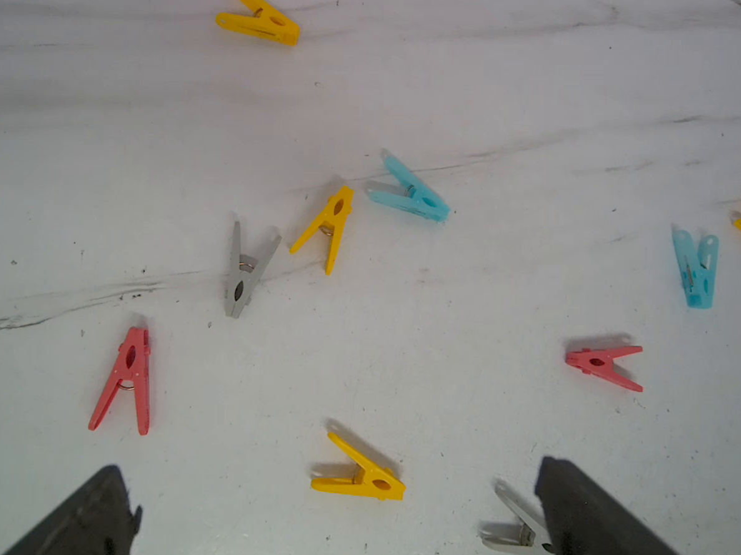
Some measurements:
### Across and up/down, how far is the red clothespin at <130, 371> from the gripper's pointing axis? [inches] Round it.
To center the red clothespin at <130, 371> on the tool axis, the gripper moves 4in to the left and 3in down.

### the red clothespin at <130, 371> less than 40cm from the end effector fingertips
yes

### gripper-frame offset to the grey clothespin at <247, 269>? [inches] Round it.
Move 2in to the left, 2in down and 6in forward.

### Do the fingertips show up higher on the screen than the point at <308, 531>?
Yes.

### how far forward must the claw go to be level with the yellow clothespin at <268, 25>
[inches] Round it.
Looks like 10in.

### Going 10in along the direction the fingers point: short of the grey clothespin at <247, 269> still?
no

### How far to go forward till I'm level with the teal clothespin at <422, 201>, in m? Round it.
About 0.21m, forward only.

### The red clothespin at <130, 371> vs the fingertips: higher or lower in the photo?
In the photo, the red clothespin at <130, 371> appears higher than the fingertips.

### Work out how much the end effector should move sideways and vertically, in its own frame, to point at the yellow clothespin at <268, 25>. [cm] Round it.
You'd move 4cm to the left and 8cm up.

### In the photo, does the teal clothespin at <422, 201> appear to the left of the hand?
no

